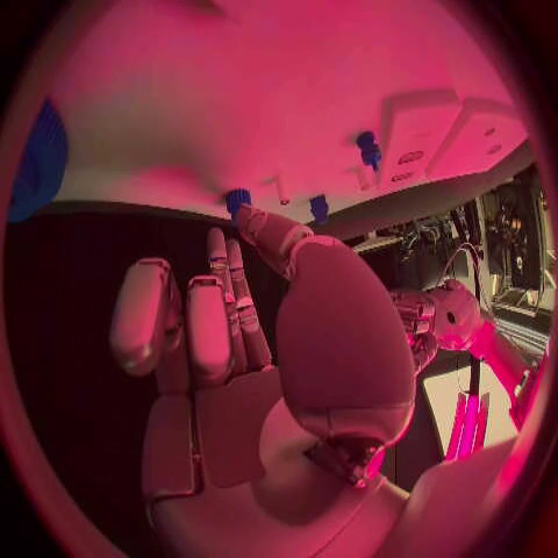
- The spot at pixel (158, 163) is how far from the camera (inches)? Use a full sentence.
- The distance between the lens and the spot at pixel (158, 163) is 2.6 in.
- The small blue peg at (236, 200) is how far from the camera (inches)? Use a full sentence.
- The distance between the lens and the small blue peg at (236, 200) is 4.7 in.
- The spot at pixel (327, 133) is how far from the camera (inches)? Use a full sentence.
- The distance between the lens and the spot at pixel (327, 133) is 3.1 in.
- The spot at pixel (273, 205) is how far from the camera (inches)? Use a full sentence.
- The distance between the lens and the spot at pixel (273, 205) is 6.6 in.
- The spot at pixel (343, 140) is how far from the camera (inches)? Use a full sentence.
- The distance between the lens and the spot at pixel (343, 140) is 3.3 in.
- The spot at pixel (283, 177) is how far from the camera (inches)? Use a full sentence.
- The distance between the lens and the spot at pixel (283, 177) is 4.7 in.
